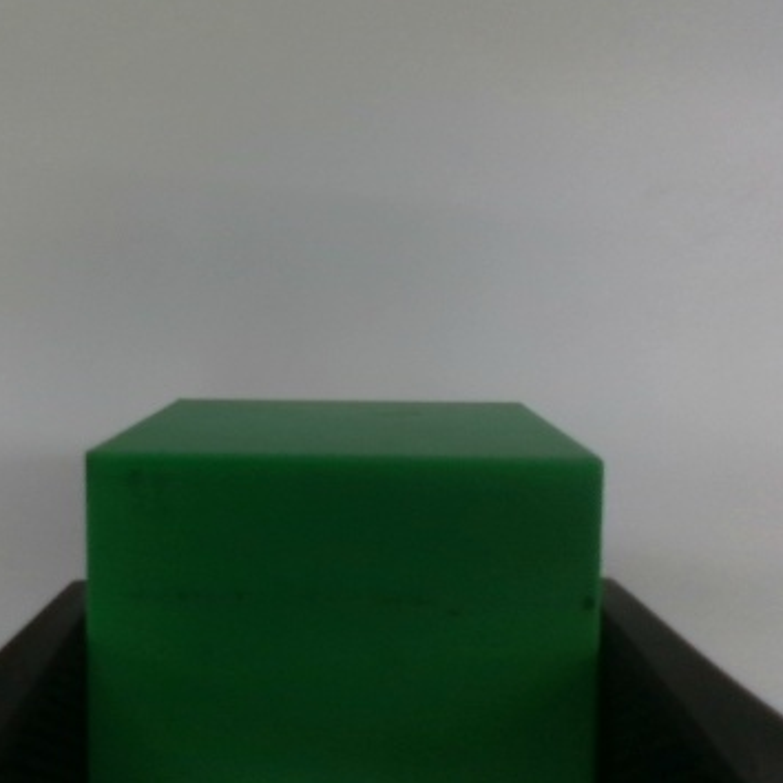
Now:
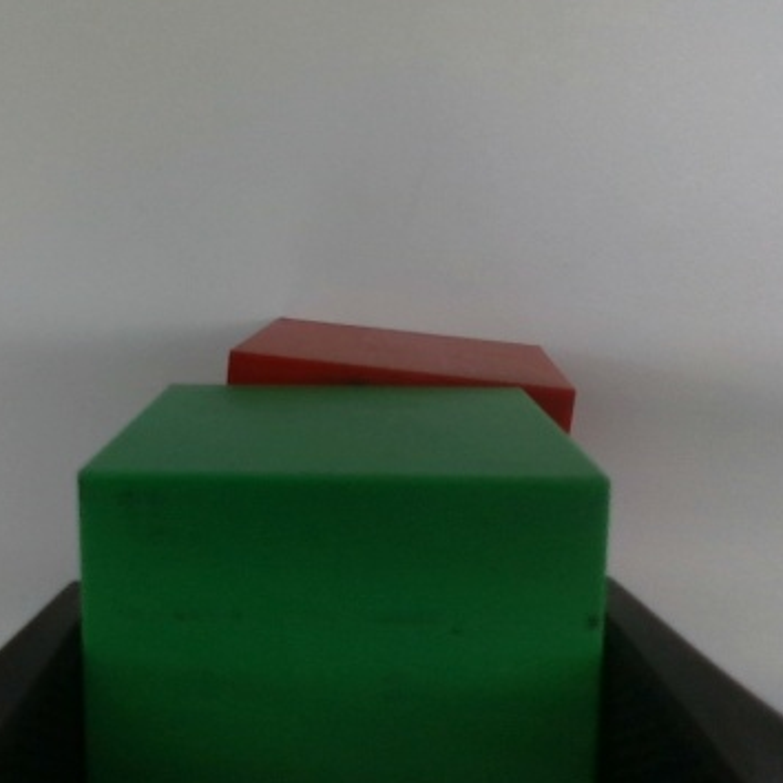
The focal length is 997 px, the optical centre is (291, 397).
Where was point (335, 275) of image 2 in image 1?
hidden
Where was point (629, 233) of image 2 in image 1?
hidden
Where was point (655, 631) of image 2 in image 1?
on the gripper
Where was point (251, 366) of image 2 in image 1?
hidden
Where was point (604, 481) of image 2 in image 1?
moved
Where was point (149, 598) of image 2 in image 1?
moved
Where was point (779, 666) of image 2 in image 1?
hidden
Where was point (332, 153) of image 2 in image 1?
[216, 347]
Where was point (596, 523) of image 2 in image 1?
on the gripper
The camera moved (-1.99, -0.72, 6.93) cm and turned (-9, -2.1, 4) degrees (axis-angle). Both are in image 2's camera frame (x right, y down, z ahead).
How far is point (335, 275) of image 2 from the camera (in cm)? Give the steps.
Same point in image 1: hidden, so can't triangulate
Depth ≈ 18.6 cm
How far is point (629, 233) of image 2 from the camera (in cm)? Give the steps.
Same point in image 1: hidden, so can't triangulate
Depth ≈ 18.1 cm
